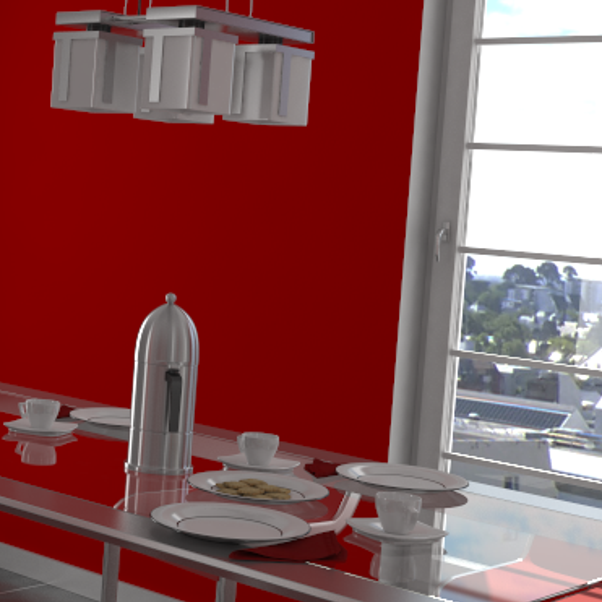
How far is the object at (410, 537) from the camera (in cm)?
197.3
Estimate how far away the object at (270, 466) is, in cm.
240.8
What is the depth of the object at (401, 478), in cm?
235.4
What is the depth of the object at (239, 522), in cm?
193.4
